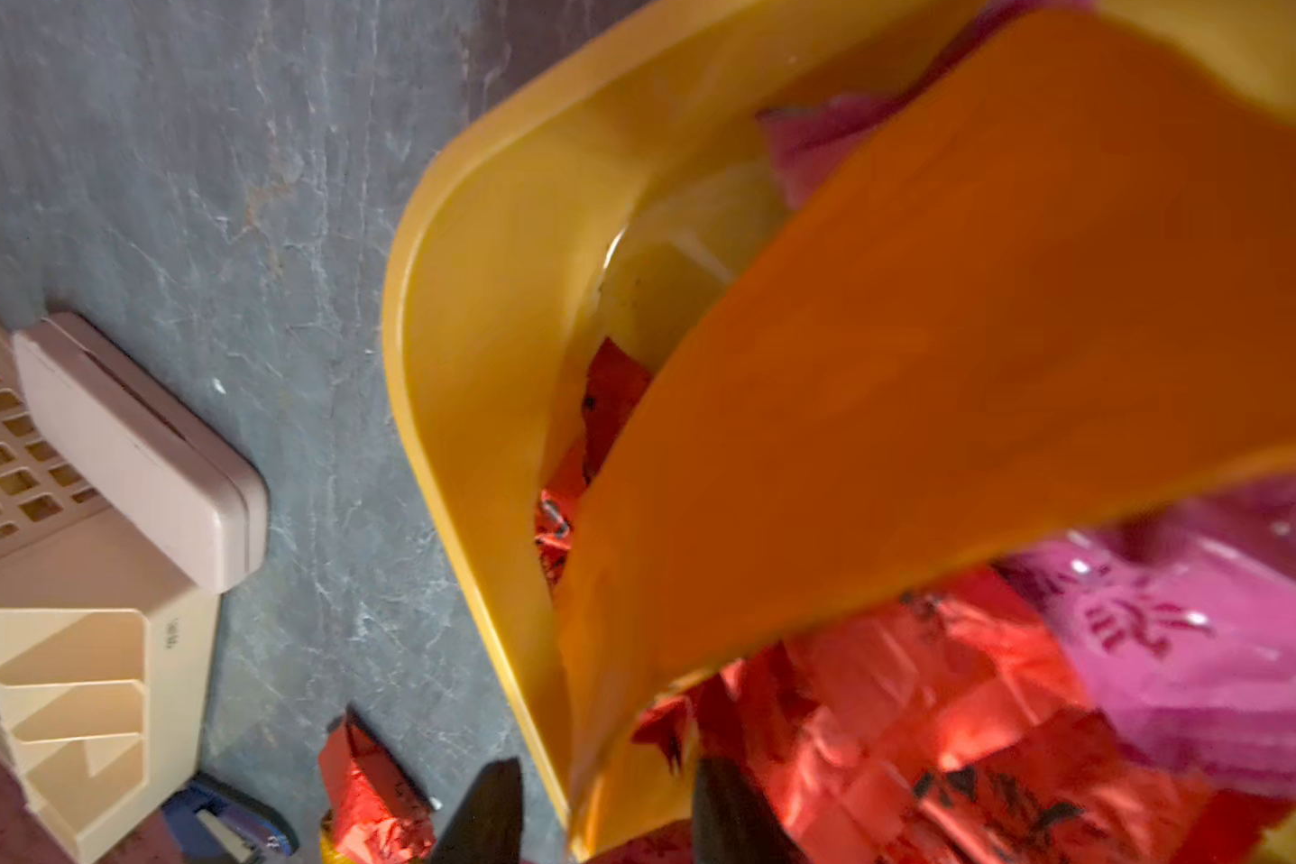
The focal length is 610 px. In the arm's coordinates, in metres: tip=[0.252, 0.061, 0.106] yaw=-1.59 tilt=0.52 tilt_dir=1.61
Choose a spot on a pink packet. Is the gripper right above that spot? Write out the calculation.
Pink packet: at (1269, 648)
Going straight down, the gripper lands at: (603, 801)
Offset right in the picture: about 0.076 m
Offset up in the picture: about 0.029 m
Picture right, in the arm's axes = (cos(yaw), sin(yaw)) = (cos(-1.59), sin(-1.59)) = (-0.019, -1.000)
Picture up, in the arm's axes = (-sin(yaw), cos(yaw)) = (1.000, -0.019)
Move = offset right * picture right + offset up * picture up = 0.076 * (-0.019, -1.000) + 0.029 * (1.000, -0.019) = (0.028, -0.077) m
Goal = tip + move = (0.252, 0.061) + (0.028, -0.077) = (0.280, -0.016) m
Distance to move = sqrt(0.028^2 + (-0.077)^2) = 0.082 m
Lined up (within 0.02 m)? 0.082 >= 0.02, so no
